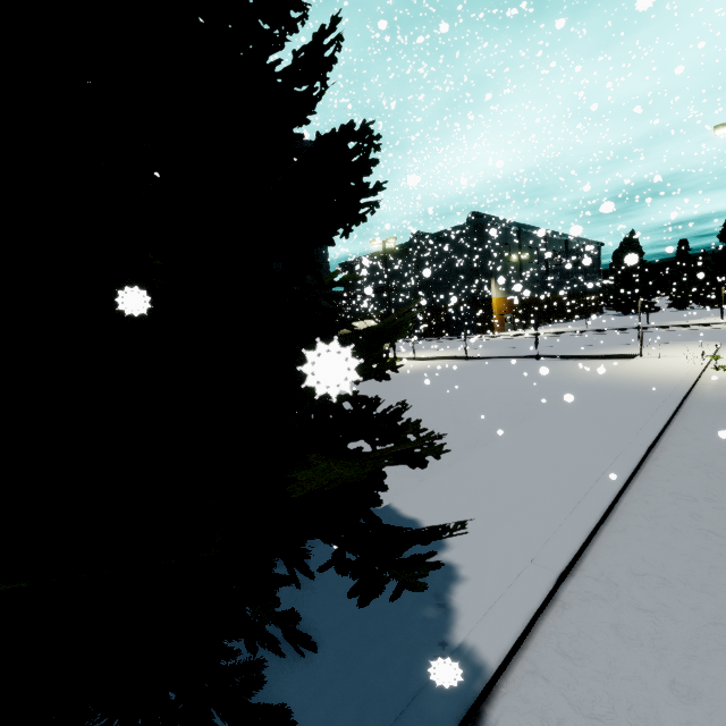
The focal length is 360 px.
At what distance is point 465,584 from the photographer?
428cm

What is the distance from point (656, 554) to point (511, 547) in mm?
1791

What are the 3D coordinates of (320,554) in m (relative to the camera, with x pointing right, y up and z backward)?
(-0.61, -2.73, -5.18)

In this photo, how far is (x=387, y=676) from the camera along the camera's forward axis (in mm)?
3279

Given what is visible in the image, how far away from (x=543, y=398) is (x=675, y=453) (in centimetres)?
453

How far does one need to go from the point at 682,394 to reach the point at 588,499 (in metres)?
8.28

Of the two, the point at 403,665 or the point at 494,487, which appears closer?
the point at 403,665

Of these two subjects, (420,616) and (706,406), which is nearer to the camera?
(420,616)

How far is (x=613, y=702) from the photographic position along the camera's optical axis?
2994mm

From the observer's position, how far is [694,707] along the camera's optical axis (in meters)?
2.89

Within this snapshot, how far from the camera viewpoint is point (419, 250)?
57781mm

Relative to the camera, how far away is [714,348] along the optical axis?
18562 millimetres

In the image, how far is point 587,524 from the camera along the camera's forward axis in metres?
5.14

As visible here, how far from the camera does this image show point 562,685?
3.18 meters

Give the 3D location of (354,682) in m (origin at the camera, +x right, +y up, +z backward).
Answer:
(-0.08, -2.87, -3.26)

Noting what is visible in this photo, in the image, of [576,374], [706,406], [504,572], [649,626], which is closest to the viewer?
[649,626]

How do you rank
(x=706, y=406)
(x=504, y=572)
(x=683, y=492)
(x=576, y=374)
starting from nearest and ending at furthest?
(x=504, y=572)
(x=683, y=492)
(x=706, y=406)
(x=576, y=374)

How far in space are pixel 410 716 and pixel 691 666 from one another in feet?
8.40

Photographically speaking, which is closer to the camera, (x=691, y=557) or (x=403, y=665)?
(x=403, y=665)

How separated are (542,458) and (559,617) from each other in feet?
13.6

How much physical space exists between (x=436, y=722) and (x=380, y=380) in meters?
3.38

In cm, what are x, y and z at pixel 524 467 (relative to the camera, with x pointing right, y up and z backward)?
(324, -210, -727)

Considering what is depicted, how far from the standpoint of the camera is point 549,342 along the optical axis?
3394 cm
